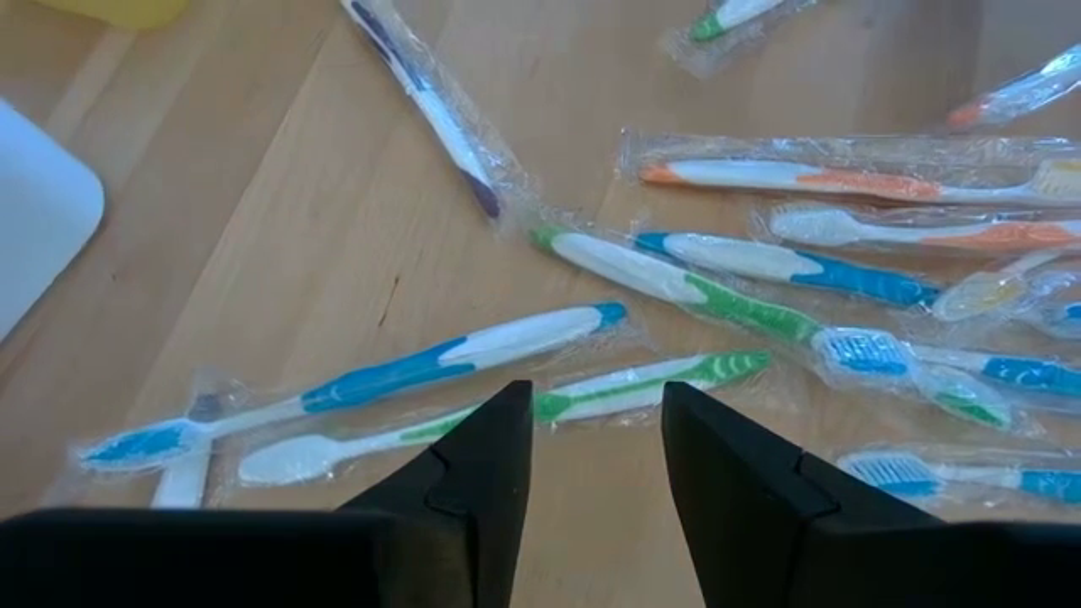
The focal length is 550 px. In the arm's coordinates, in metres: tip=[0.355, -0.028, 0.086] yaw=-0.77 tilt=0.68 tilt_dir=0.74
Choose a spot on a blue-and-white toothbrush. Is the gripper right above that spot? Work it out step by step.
Blue-and-white toothbrush: pixel (433, 107)
Going straight down, the gripper lands at: (563, 445)
Error right in the image ≈ -0.052 m
Error up in the image ≈ 0.134 m
Image right, in the arm's axes = (cos(yaw), sin(yaw)) = (cos(-0.77), sin(-0.77)) = (0.718, -0.696)
Image up, in the arm's axes = (-sin(yaw), cos(yaw)) = (0.696, 0.718)
Move = error right × image right + error up × image up = -0.052 × (0.718, -0.696) + 0.134 × (0.696, 0.718) = (0.056, 0.132) m
Target = tip + move = (0.355, -0.028) + (0.056, 0.132) = (0.411, 0.104) m
Distance to move = √(0.056² + 0.132²) = 0.143 m
Lined up (within 0.02 m)? 0.143 ≥ 0.02, so no
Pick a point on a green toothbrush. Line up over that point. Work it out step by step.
Green toothbrush: pixel (298, 458)
Going straight down, the gripper lands at: (563, 445)
Error right in the image ≈ -0.088 m
Error up in the image ≈ -0.006 m
Image right, in the arm's axes = (cos(yaw), sin(yaw)) = (cos(-0.77), sin(-0.77)) = (0.718, -0.696)
Image up, in the arm's axes = (-sin(yaw), cos(yaw)) = (0.696, 0.718)
Move = error right × image right + error up × image up = -0.088 × (0.718, -0.696) + (-0.006) × (0.696, 0.718) = (-0.067, 0.057) m
Target = tip + move = (0.355, -0.028) + (-0.067, 0.057) = (0.288, 0.029) m
Distance to move = √((-0.067)² + 0.057²) = 0.088 m
Already lined up (within 0.02 m)? 0.088 ≥ 0.02, so no
